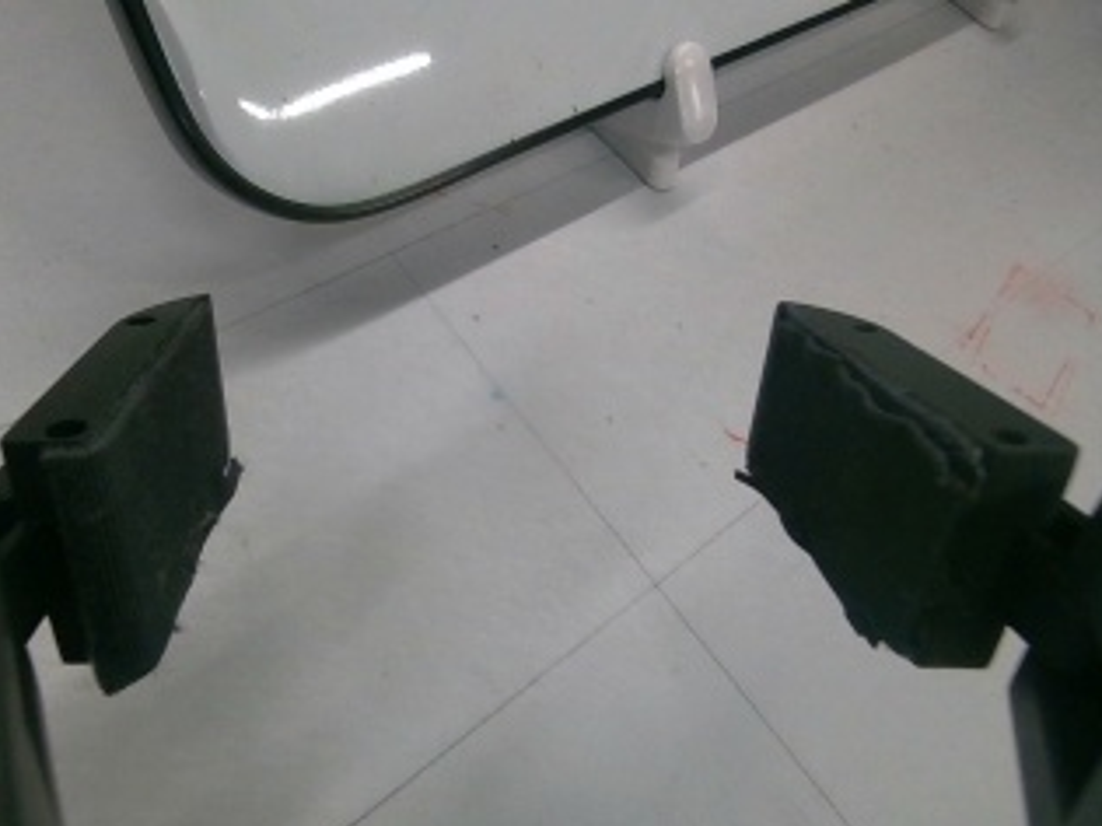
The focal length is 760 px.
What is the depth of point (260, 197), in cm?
13.3
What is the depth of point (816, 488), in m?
0.093
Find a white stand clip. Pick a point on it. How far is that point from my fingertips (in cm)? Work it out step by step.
Where the fingertips would meet: pixel (478, 387), depth: about 10.8 cm
White stand clip: pixel (662, 127), depth: about 18.3 cm
Forward = object depth - fingertip depth = 18.3 - 10.8 = 7.5 cm
Right of the fingertips: about 4.8 cm
Down from the fingertips: about -6.6 cm
Straight-line distance = sqrt(forward^2 + right^2 + down^2) = sqrt(7.5^2 + 4.8^2 + (-6.6)^2) = 11.1 cm
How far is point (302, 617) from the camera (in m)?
0.135
